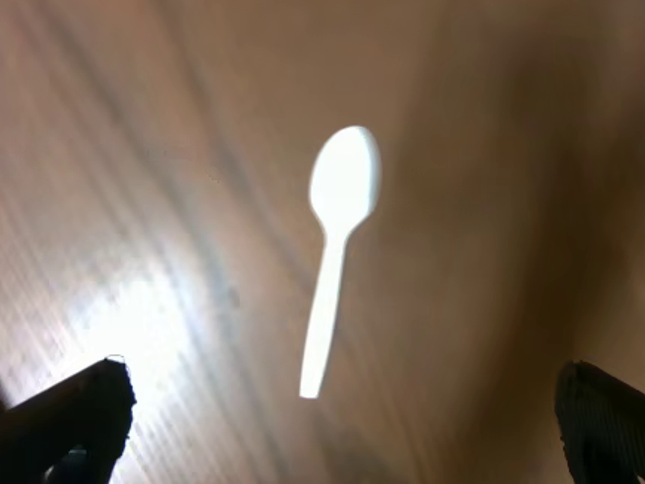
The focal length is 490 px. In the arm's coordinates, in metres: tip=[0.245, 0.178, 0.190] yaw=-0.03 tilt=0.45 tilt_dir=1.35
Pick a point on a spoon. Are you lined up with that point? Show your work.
Spoon: at (343, 186)
Where the gripper would land: (306, 264)
Gap right in the picture ≈ 0.022 m
Gap up in the picture ≈ 0.048 m
Picture right, in the arm's axes = (cos(yaw), sin(yaw)) = (cos(-0.03), sin(-0.03)) = (1.000, -0.030)
Picture up, in the arm's axes = (-sin(yaw), cos(yaw)) = (0.030, 1.000)
Move = gap right * picture right + gap up * picture up = 0.022 * (1.000, -0.030) + 0.048 * (0.030, 1.000) = (0.023, 0.047) m
New position = tip + move = (0.245, 0.178) + (0.023, 0.047) = (0.268, 0.225) m
Length of the move = sqrt(0.023^2 + 0.047^2) = 0.052 m
Lined up (within 0.02 m)? 0.052 >= 0.02, so no
